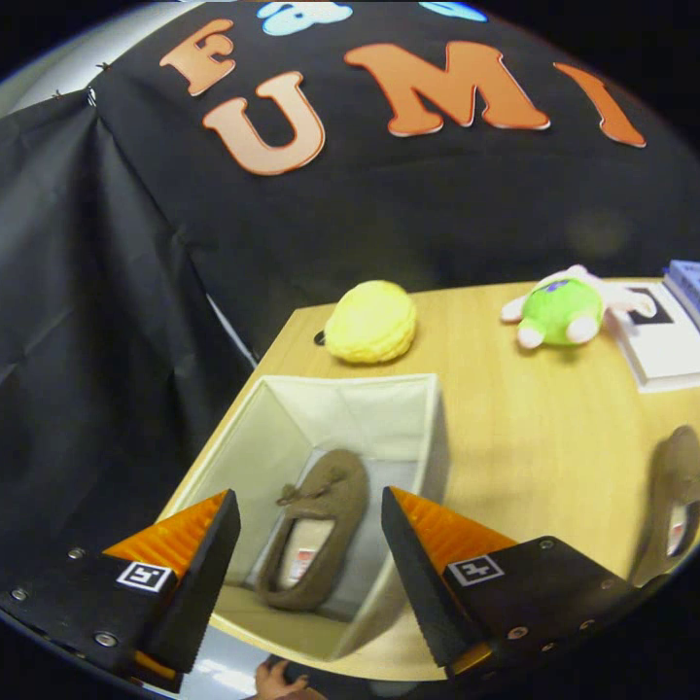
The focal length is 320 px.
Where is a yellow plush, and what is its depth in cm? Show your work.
Position in the image: (369, 321)
Edge pixels: (325, 322), (417, 322)
Size in the image = 417 − 325 = 92 px
True size ≈ 15.3 cm
Distance = focal length × true size / size in the image = 320 × 15.3 / 92 = 53.2 cm
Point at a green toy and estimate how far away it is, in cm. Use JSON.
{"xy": [562, 309], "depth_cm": 32.7}
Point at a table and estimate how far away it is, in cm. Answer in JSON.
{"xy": [533, 438], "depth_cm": 31.5}
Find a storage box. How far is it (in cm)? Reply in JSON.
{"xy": [349, 409], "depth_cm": 30.6}
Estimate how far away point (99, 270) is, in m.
0.729
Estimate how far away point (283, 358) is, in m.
0.684
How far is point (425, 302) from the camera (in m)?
0.631
